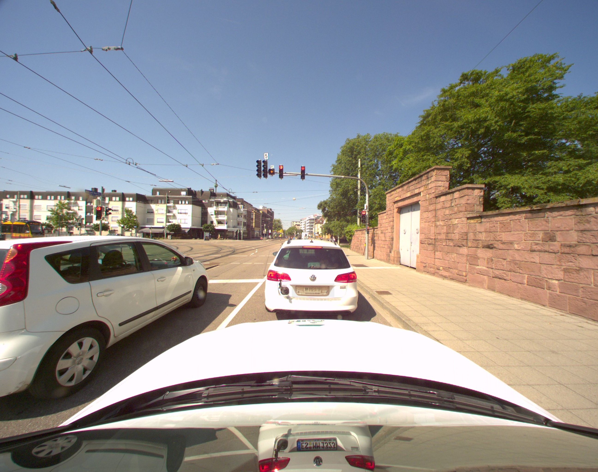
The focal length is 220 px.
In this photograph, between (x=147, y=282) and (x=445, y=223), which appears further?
(x=445, y=223)

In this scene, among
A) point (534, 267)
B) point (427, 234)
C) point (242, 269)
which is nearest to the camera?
point (534, 267)

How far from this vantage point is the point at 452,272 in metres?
6.94

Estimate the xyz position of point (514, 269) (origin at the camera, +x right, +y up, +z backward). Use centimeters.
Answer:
(468, -77, -496)

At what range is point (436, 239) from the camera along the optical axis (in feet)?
25.7

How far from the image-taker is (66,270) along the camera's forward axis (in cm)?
229

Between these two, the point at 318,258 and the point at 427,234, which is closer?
the point at 318,258

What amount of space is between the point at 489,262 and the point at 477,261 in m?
0.38

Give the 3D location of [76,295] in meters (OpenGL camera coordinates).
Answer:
(-2.27, -0.60, -2.24)

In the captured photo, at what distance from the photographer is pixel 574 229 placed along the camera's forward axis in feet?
12.8

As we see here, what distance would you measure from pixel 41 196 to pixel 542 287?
97048 millimetres

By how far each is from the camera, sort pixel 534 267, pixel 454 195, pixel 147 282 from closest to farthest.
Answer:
1. pixel 147 282
2. pixel 534 267
3. pixel 454 195

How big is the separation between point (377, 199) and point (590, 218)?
16226 mm

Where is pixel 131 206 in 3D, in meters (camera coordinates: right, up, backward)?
(-47.42, 7.69, -61.77)

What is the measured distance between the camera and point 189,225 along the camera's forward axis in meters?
65.1

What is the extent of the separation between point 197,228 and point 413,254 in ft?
231

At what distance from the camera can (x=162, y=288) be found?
3.54 meters

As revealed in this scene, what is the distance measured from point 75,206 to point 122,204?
1316 centimetres

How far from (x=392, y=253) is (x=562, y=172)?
32.4 ft

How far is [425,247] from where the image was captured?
8431 millimetres

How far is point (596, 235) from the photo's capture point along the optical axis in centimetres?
357

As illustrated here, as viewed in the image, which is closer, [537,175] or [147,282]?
[147,282]

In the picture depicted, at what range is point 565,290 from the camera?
398 cm
